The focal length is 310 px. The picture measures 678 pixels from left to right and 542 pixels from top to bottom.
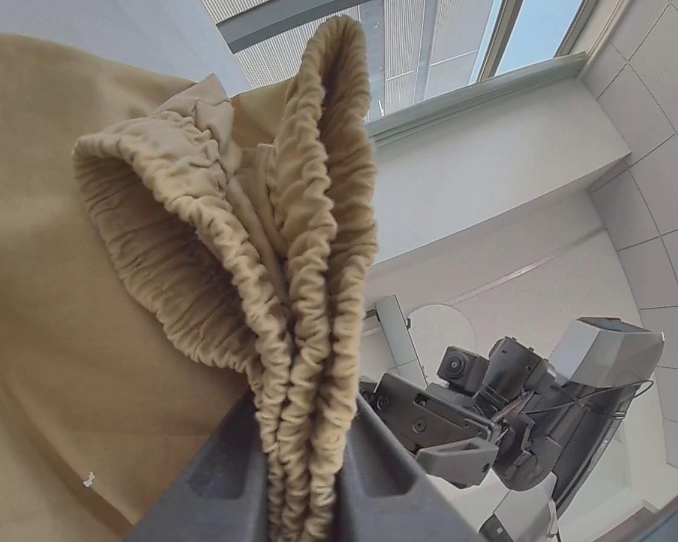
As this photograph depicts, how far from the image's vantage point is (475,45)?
63.79 inches

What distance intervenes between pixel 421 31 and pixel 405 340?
2038mm

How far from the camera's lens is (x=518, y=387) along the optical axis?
26.3 cm

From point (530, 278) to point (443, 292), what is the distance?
81.8cm

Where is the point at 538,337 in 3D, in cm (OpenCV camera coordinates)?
(177.0, 63.0, 256.5)

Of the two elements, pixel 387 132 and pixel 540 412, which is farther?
pixel 387 132

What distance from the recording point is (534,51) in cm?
183.5

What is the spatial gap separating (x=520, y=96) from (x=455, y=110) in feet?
1.992

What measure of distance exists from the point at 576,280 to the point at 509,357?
3056 millimetres

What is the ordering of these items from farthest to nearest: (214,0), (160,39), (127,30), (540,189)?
(540,189), (214,0), (160,39), (127,30)

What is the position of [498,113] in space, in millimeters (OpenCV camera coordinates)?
(1175, -1070, 1935)

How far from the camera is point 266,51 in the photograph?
1183 millimetres

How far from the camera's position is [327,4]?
97.6cm

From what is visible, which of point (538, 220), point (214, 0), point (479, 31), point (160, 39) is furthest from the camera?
point (538, 220)

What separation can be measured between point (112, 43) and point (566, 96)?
290.6 cm

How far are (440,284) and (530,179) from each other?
1096 millimetres

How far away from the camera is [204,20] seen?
68.4 cm

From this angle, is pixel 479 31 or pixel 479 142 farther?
pixel 479 142

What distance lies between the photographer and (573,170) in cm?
193.4

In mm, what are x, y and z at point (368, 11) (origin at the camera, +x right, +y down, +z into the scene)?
(176, -1175, 1130)

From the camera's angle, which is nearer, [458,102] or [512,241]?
[458,102]

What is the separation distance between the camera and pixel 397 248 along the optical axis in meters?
1.999

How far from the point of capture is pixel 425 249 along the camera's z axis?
2.116 m
